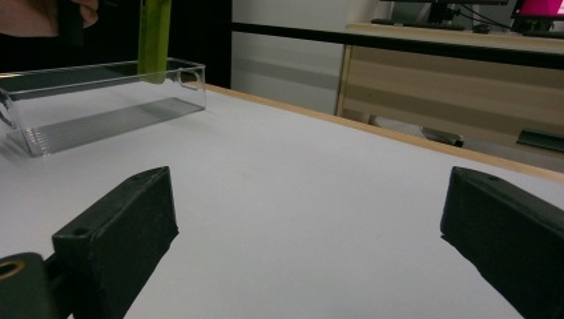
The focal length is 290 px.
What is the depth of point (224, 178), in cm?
30.6
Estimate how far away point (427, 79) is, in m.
1.32
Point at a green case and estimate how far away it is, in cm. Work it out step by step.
Location: (154, 36)
Opposite edges: (138, 40), (168, 42)
Apparent size = √((168 - 138)² + (42 - 40)²) = 30 px
True size ≈ 4.4 cm
Depth = focal length · true size / apparent size = 290 · 4.4 / 30 = 42.5 cm
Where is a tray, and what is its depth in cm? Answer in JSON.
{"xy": [100, 113], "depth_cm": 36.3}
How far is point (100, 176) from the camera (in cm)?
29.8
